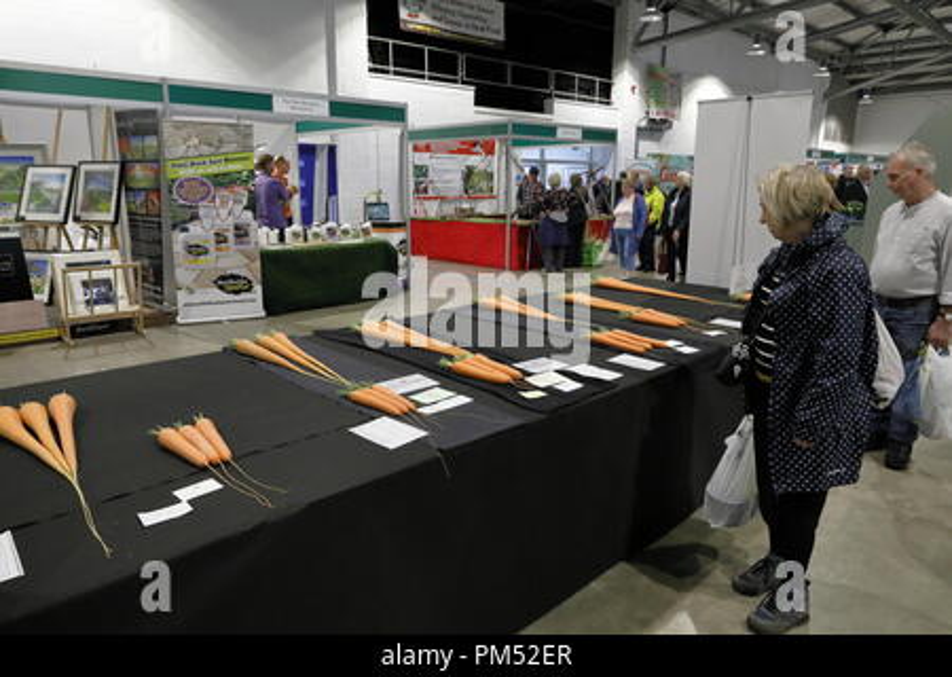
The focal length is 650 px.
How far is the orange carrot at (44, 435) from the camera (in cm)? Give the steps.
Opposite edges: (40, 402), (66, 471)
True size: about 17.8 cm
Size in the image = sqrt((66 - 40)^2 + (471 - 402)^2) = 74 px
Depth = focal length * true size / size in the image = 650 * 17.8 / 74 = 156.4 cm
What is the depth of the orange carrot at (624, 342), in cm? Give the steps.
Opposite edges: (591, 334), (648, 351)
True size: about 22.4 cm
Size in the image = sqrt((648 - 591)^2 + (351 - 334)^2) = 59 px
Depth = focal length * true size / size in the image = 650 * 22.4 / 59 = 246.8 cm
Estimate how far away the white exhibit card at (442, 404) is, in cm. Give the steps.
Opposite edges: (420, 413), (470, 397)
True size: about 14.4 cm
Size in the image = sqrt((470 - 420)^2 + (413 - 397)^2) = 52 px
Depth = focal length * true size / size in the image = 650 * 14.4 / 52 = 180.0 cm
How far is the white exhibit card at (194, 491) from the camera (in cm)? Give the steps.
Opposite edges: (176, 498), (219, 482)
True size: about 9.2 cm
Size in the image = sqrt((219 - 176)^2 + (498 - 482)^2) = 46 px
Depth = focal length * true size / size in the image = 650 * 9.2 / 46 = 130.0 cm
